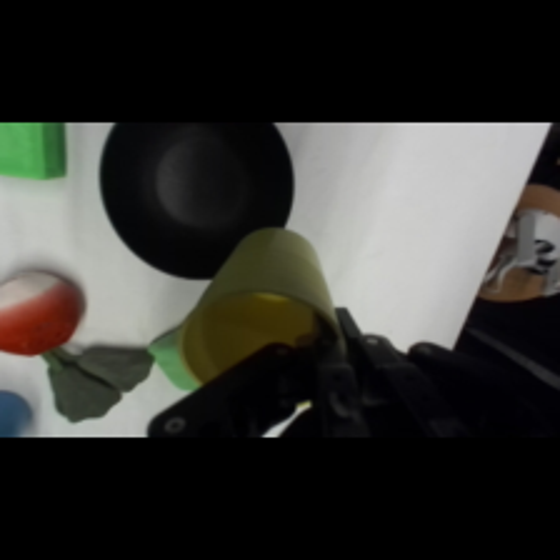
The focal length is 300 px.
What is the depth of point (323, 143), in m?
0.353
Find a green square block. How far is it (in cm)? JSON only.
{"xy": [28, 151], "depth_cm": 24.5}
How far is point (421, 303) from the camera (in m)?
0.481
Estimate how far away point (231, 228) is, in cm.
34.9
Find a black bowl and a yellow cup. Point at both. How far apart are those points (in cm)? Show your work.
Black bowl: at (181, 196), depth ≈ 32.9 cm
Yellow cup: at (273, 288), depth ≈ 12.0 cm
Difference in the image plane ≈ 14.4 cm
Depth difference = 32.9 - 12.0 = 20.9 cm
Distance = √(difference in the image plane² + depth difference²) = √(14.4² + 20.9²) = 25.4 cm
